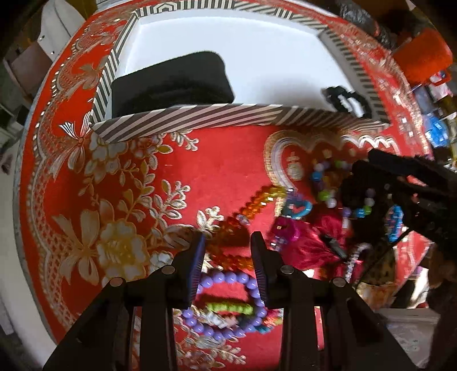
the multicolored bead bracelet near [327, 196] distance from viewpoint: 0.139 m
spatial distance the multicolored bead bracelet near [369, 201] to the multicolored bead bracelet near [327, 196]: 0.051 m
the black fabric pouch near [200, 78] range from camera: 0.115 m
